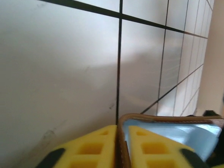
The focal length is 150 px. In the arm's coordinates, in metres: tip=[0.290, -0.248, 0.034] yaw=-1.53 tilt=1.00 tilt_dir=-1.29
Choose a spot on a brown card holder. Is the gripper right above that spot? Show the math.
Brown card holder: at (171, 118)
Going straight down, the gripper lands at: (93, 120)
Gap right in the image ~ 0.041 m
Gap up in the image ~ -0.005 m
Image right, in the arm's axes = (cos(yaw), sin(yaw)) = (cos(-1.53), sin(-1.53)) = (0.041, -0.999)
Image up, in the arm's axes = (-sin(yaw), cos(yaw)) = (0.999, 0.041)
Move = gap right * image right + gap up * image up = 0.041 * (0.041, -0.999) + (-0.005) * (0.999, 0.041) = (-0.003, -0.041) m
New position = tip + move = (0.290, -0.248) + (-0.003, -0.041) = (0.287, -0.289) m
Length of the move = sqrt((-0.003)**2 + (-0.041)**2) = 0.041 m
Lined up (within 0.02 m)? 0.041 >= 0.02, so no
